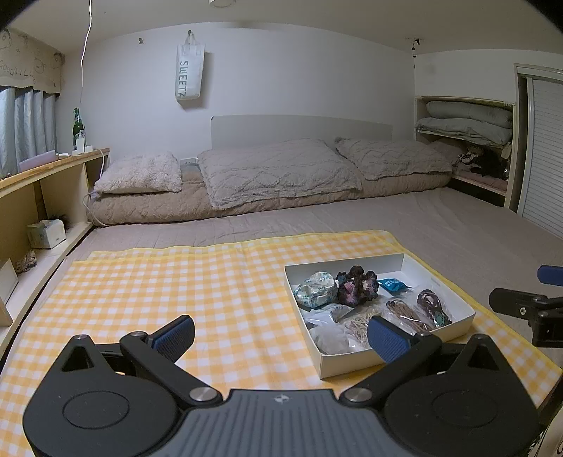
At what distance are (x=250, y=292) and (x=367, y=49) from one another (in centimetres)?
163.3

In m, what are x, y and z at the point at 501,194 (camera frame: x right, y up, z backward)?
(1.215, 0.344, -1.046)

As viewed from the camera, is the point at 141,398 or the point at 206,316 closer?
the point at 141,398

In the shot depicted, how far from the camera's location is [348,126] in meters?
1.419

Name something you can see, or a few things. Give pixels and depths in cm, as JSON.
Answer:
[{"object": "white cardboard box", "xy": [352, 366], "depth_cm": 34.6}, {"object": "yellow checked cloth", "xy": [158, 281], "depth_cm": 58.3}]

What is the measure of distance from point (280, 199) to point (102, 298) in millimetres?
779

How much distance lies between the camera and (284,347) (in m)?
0.416

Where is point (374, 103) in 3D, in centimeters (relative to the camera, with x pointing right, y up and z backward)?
(58.9, 98.0, -139.6)

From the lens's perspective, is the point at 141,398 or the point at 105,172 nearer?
the point at 141,398

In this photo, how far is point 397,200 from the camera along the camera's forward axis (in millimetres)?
1164

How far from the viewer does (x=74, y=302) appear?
0.457 m

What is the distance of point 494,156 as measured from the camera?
1180 mm

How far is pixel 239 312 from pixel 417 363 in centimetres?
45.7

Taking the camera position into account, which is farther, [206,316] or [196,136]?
[196,136]

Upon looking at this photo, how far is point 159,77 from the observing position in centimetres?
98.5

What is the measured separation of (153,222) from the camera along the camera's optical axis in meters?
0.928

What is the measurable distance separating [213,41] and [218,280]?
1234 millimetres

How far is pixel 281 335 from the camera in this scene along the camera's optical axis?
17.41 inches
